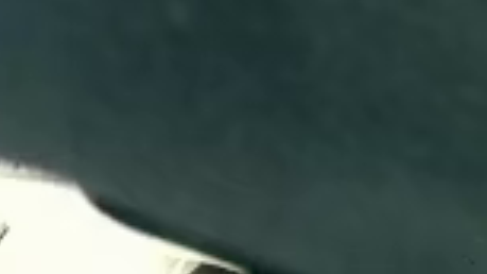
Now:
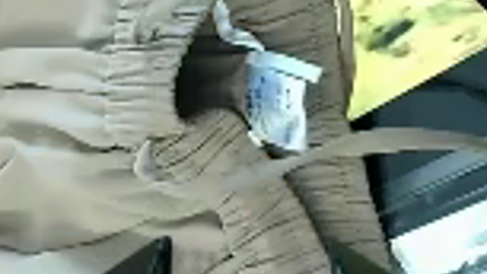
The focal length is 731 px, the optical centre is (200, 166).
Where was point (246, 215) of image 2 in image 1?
out of view
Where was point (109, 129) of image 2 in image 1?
out of view
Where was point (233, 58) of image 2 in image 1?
out of view
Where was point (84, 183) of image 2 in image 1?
out of view
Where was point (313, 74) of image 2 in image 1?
out of view
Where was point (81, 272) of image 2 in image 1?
out of view
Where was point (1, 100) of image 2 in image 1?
out of view
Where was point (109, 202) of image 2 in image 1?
out of view
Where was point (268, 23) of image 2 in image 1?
out of view
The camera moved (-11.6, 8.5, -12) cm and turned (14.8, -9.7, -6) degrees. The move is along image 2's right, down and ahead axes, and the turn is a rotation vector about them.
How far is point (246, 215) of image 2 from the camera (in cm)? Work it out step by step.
Same point in image 1: out of view, so can't triangulate
Estimated depth ≈ 37.6 cm
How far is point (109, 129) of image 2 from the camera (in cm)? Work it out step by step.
Same point in image 1: out of view, so can't triangulate
Estimated depth ≈ 36.6 cm
